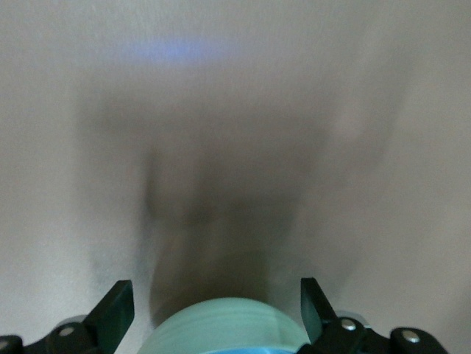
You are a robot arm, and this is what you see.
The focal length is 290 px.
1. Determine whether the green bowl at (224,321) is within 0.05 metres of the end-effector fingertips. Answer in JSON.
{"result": true}
